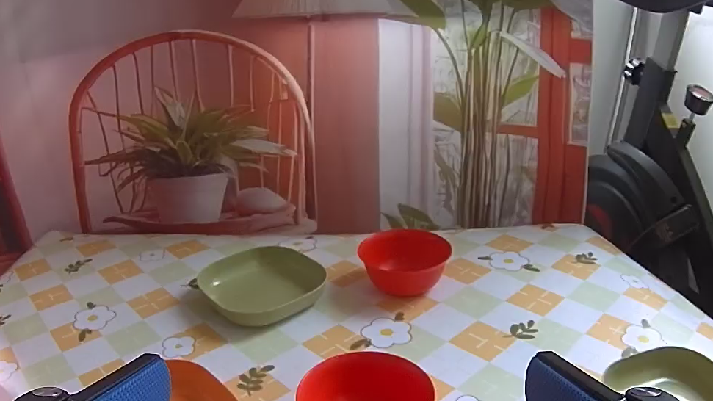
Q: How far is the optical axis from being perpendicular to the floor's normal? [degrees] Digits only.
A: 23
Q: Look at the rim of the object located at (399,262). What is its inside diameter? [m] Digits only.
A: 0.107
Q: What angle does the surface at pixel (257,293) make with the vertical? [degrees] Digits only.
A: 85
